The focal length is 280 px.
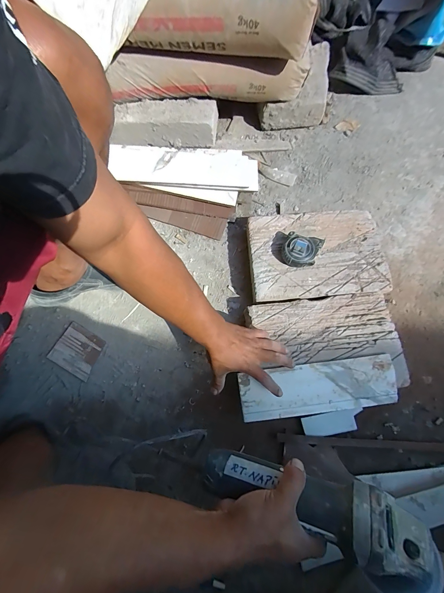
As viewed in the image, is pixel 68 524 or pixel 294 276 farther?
pixel 294 276

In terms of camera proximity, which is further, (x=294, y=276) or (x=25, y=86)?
(x=294, y=276)

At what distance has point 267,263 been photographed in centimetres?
61.8

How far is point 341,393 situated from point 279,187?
0.527 metres

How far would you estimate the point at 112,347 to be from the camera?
0.613 meters

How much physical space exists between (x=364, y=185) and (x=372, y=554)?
735mm

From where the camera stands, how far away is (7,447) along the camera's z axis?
1.568ft

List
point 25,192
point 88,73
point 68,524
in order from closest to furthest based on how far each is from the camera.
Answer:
point 25,192, point 68,524, point 88,73

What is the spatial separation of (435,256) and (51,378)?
94.0 cm

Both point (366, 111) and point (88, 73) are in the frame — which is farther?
point (366, 111)

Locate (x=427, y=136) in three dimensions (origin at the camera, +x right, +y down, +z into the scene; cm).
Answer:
(55.6, -43.3, 75.1)

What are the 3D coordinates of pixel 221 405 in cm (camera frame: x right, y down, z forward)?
(-0.1, 23.8, 60.4)

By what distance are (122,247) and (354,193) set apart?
64.5 cm

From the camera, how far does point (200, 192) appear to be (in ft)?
2.221

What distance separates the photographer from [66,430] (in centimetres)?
58.0

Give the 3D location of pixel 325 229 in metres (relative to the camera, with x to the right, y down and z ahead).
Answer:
(0.238, -0.155, 0.637)

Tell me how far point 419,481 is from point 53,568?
0.626 metres

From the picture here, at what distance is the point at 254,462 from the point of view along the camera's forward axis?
352 millimetres

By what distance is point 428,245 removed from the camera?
0.697 meters

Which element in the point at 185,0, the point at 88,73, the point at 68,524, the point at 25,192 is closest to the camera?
the point at 25,192

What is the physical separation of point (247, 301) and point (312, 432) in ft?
1.033

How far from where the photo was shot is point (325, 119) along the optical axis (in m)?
0.763

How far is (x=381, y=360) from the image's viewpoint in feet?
1.800
